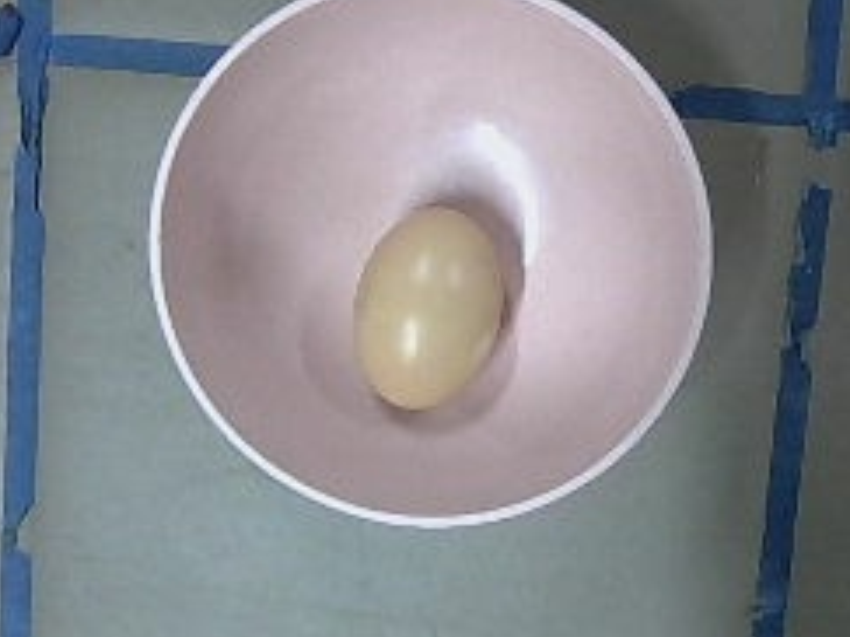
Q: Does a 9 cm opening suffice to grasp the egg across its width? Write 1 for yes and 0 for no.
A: 1
